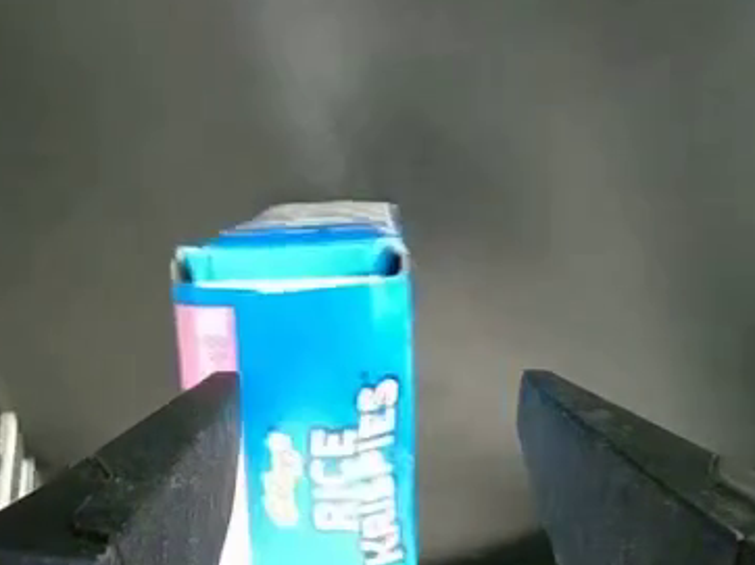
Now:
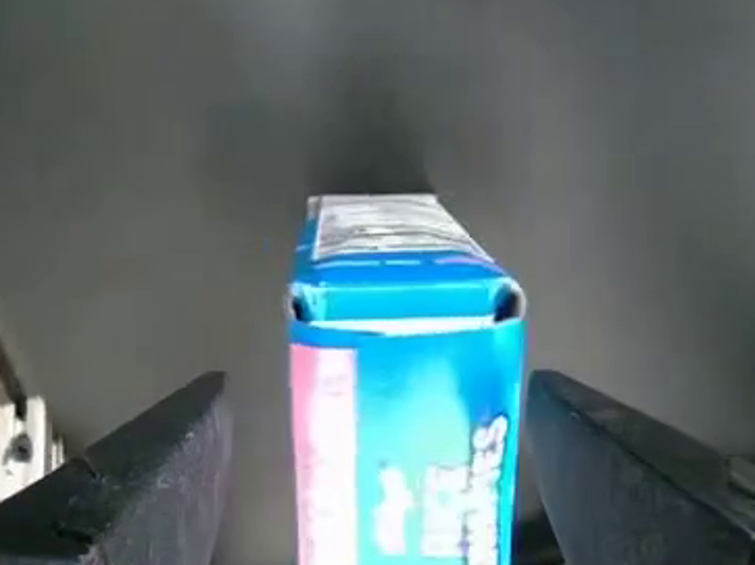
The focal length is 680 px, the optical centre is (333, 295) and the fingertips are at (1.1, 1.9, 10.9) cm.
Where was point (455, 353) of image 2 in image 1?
[333, 310]
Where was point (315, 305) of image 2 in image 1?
[198, 266]
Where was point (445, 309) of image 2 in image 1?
[327, 269]
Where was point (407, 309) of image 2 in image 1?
[289, 269]
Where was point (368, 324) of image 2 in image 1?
[247, 283]
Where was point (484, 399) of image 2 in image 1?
[368, 358]
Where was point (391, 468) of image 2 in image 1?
[277, 432]
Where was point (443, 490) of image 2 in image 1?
[330, 456]
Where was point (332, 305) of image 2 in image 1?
[215, 266]
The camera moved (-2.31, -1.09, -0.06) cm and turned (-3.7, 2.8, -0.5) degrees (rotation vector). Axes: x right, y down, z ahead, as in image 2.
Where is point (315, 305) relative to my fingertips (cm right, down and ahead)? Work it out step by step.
Same point in image 1: (198, 266)
Lens distortion: small
Corrected for the turn = (198, 266) rotated by (3.7, -2.8, 0.5) degrees = (163, 220)
Parallax in x = 163 - 315 = -152 px
Pixels from centre = 163 - 333 = -170 px
Depth = (focal length × move right - pixels from centre × move ahead) / parallax = (680 × (-2.31) - (-170) × (-0.06)) / (-152) = (-1570.8 - 10.2) / (-152) = -1581 / (-152) = 10.4 cm
Right of the camera = (x - centre x) × depth / focal length = (315 - 333) × 10.4 / 680 = -0.3 cm
Down from the camera = (y - centre y) × depth / focal length = (305 - 295) × 10.4 / 680 = 0.2 cm
From the fingertips = (right, down, depth) - fingertips = (-0.3, 0.2, 10.4) - (1.1, 1.9, 10.9) = (-1.4, -1.7, -0.5) cm
Is that point where the fingertips would close? maybe
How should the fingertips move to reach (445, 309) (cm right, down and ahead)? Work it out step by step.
Same point in image 1: (327, 269)
Lens distortion: small
Corrected for the turn = (327, 269) rotated by (3.7, -2.8, 0.5) degrees = (294, 225)
Parallax in x = 294 - 445 = -151 px
Pixels from centre = 294 - 333 = -39 px
Depth = (focal length × move right - pixels from centre × move ahead) / parallax = (680 × (-2.31) - (-39) × (-0.06)) / (-151) = (-1570.8 - 2.34) / (-151) = -1573.14 / (-151) = 10.4 cm
Right of the camera = (x - centre x) × depth / focal length = (445 - 333) × 10.4 / 680 = 1.7 cm
Down from the camera = (y - centre y) × depth / focal length = (309 - 295) × 10.4 / 680 = 0.2 cm
From the fingertips = (right, down, depth) - fingertips = (1.7, 0.2, 10.4) - (1.1, 1.9, 10.9) = (0.6, -1.7, -0.5) cm
Is that point where the fingertips would close? maybe
